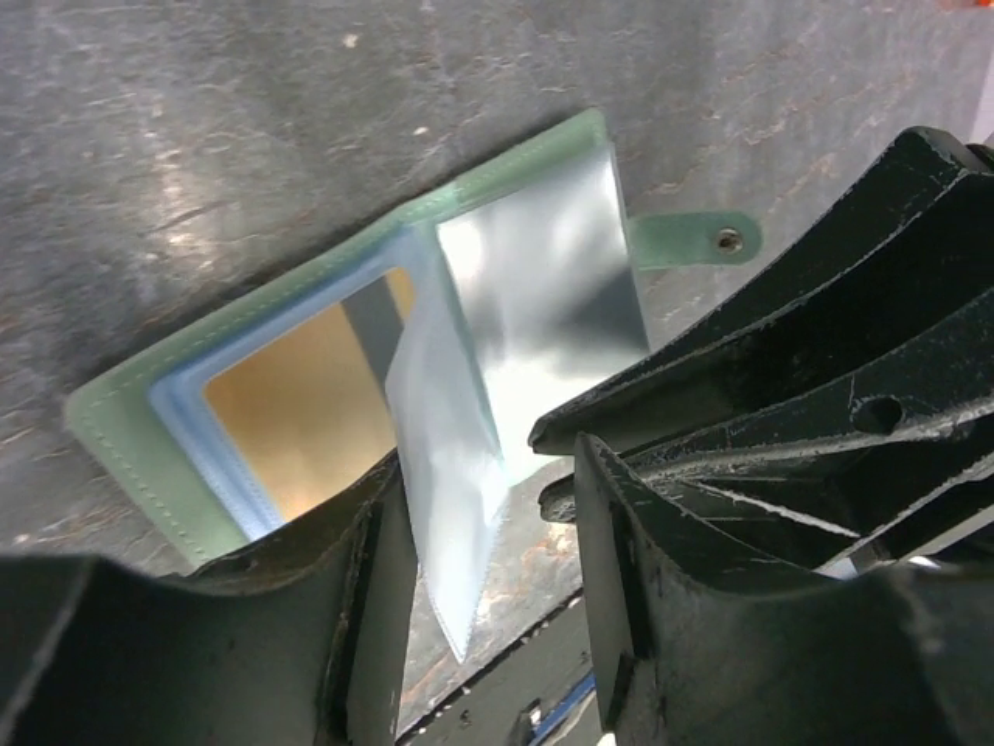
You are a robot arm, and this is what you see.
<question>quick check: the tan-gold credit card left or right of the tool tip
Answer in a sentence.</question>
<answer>The side of the gripper that the tan-gold credit card is on is the left.</answer>
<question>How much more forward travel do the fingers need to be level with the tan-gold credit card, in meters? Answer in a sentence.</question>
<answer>The along-axis distance from the fingertips to the tan-gold credit card works out to 0.009 m.</answer>
